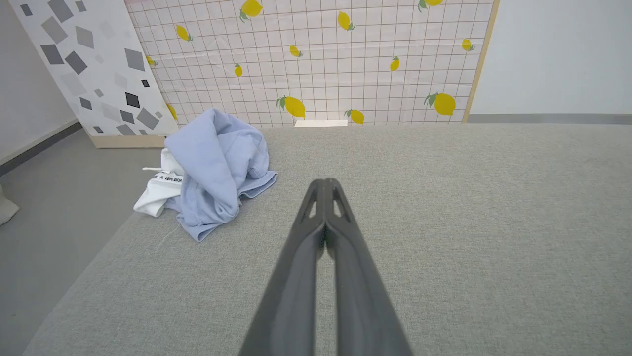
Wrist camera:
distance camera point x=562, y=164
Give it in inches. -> ~12.9 in.
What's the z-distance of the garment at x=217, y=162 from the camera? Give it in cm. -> ~28.9 cm.
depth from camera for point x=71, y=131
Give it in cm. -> ~145.9 cm.
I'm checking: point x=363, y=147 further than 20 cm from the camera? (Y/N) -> Y.
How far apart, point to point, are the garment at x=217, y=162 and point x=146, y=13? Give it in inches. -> ~36.1 in.
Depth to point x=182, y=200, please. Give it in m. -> ~0.284 m.
